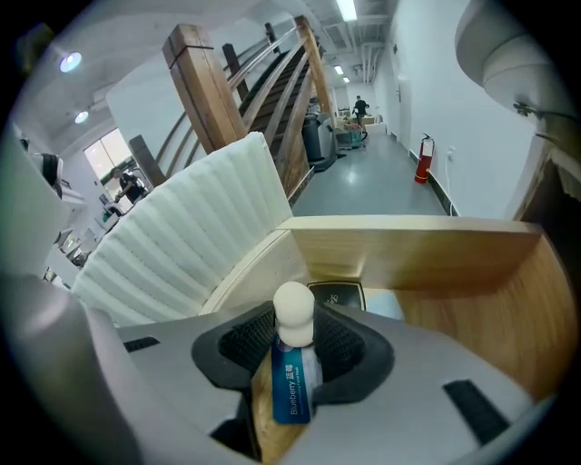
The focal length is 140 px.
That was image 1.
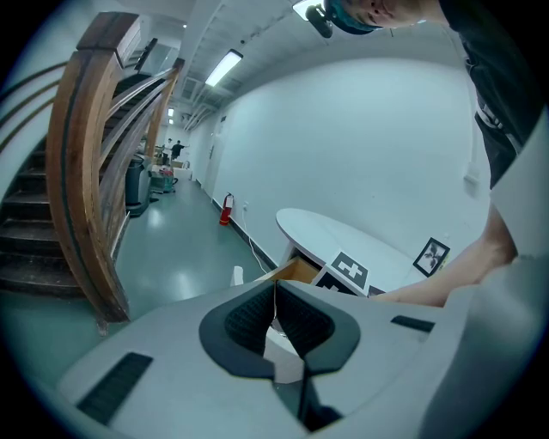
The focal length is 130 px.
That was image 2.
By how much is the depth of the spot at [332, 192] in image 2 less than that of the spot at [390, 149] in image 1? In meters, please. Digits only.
1.1
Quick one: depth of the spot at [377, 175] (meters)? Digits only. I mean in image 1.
1.4
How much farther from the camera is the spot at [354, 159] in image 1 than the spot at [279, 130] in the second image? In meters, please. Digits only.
0.7
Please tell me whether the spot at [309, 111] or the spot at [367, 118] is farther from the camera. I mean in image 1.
spot at [367, 118]
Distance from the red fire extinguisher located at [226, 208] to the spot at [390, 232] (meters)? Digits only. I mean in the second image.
1.8
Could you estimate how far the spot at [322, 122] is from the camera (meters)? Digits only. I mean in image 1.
1.4
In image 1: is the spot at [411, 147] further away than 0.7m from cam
yes
